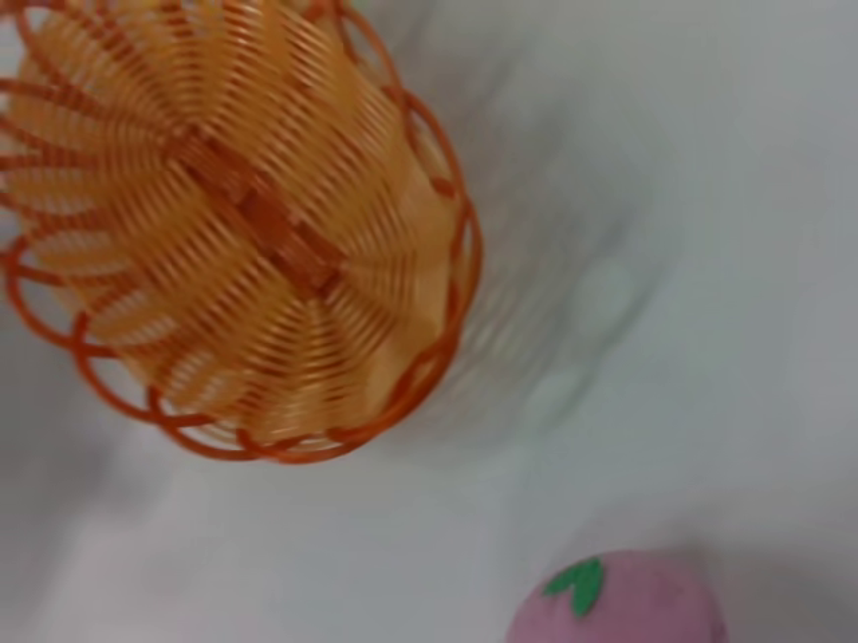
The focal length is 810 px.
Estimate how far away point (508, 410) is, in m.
0.233
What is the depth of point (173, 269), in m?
0.255
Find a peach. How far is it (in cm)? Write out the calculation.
Position in the image: (630, 610)
Edge pixels: (528, 596), (716, 596)
Span in pixels = 716 - 528 = 188 px
Actual span ≈ 4.2 cm
Distance from the camera = focal length · actual span / span in pixels = 810 · 4.2 / 188 = 18.1 cm
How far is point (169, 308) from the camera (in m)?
0.249
